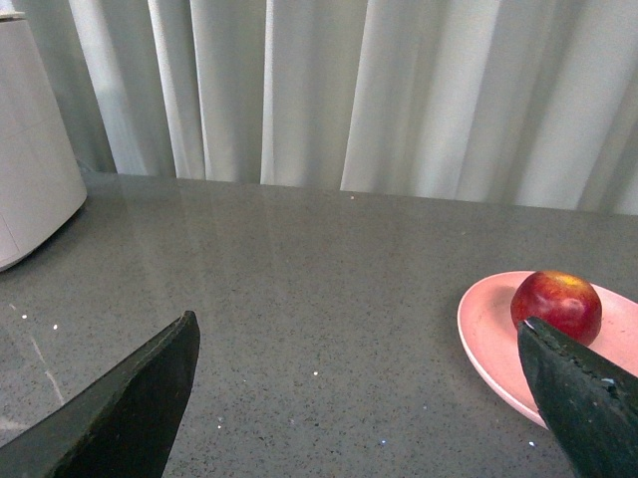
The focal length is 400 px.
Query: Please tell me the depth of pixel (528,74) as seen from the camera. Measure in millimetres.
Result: 601 mm
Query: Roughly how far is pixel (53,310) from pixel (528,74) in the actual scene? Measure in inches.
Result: 28.8 in
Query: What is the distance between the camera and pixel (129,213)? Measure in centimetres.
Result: 68.2 cm
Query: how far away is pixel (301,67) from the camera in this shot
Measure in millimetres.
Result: 632 mm
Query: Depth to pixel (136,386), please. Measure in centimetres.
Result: 7.3 cm
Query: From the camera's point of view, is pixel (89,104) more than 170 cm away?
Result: no
